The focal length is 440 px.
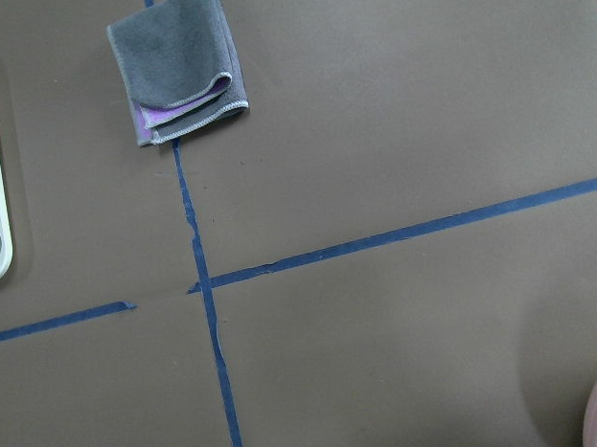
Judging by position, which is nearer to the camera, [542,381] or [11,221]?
[542,381]

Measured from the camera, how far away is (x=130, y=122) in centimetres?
45.2

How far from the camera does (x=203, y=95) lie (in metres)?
0.417

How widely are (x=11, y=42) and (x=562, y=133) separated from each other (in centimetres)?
56.9

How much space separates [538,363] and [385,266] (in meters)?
0.142

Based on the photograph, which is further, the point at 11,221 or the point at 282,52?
the point at 11,221

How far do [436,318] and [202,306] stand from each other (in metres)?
0.211

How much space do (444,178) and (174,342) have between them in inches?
11.37

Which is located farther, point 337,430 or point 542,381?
point 337,430

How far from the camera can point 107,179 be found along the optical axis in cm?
45.1

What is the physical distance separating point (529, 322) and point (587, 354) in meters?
0.049

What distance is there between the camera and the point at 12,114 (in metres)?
0.483

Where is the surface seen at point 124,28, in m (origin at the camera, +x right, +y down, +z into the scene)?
(-0.173, -0.194, 0.440)

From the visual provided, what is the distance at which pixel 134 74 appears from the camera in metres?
0.437

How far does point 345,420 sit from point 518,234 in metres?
0.216

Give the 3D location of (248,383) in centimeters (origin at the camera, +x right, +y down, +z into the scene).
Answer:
(-4.5, 14.5, 40.3)

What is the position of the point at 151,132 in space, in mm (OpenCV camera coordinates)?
(-144, -89, 435)

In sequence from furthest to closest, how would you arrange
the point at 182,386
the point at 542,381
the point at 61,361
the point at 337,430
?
the point at 61,361, the point at 182,386, the point at 337,430, the point at 542,381

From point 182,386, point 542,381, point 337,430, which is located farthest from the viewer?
point 182,386

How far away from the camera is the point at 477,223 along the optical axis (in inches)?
14.70

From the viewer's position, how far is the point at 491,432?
0.357 m

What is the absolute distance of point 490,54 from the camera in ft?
1.257

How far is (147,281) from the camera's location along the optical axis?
0.432 m
